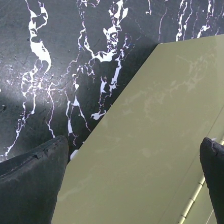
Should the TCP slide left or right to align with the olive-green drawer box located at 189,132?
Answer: It's right for the olive-green drawer box located at 189,132.
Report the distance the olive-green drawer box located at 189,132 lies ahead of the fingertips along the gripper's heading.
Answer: 0.027 meters forward.
